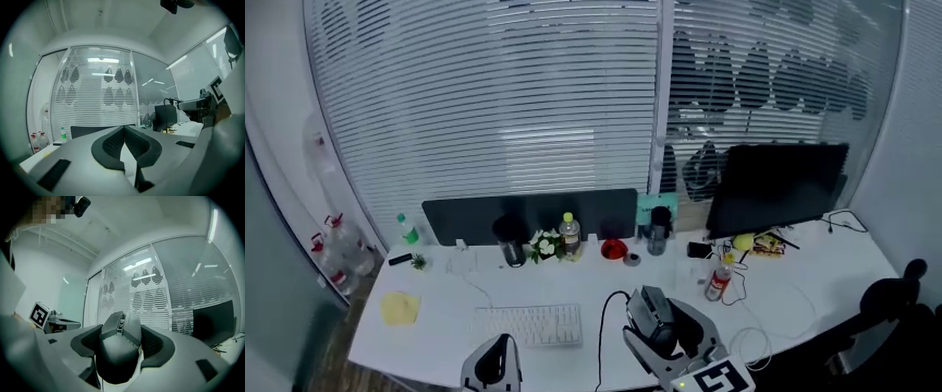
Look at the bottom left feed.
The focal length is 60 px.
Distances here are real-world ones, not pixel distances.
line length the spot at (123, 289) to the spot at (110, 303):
0.36m.
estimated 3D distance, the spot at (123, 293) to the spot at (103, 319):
0.63m.
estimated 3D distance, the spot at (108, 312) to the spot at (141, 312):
0.59m.
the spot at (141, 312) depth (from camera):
0.71m.
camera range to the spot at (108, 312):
1.02m.
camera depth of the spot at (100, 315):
1.12m.
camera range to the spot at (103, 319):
1.04m.
